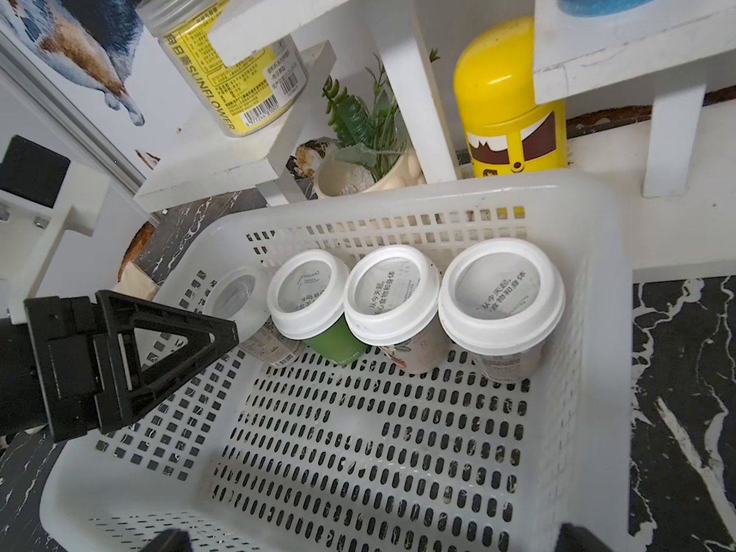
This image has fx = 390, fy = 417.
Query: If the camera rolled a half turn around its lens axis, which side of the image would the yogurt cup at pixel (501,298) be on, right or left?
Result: left
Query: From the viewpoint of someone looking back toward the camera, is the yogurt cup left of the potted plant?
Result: yes
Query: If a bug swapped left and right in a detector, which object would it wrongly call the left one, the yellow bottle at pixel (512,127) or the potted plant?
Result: the yellow bottle
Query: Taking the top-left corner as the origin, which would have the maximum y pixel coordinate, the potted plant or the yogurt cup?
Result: the yogurt cup
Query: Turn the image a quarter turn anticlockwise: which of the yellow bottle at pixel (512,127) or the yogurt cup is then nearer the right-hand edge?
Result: the yogurt cup
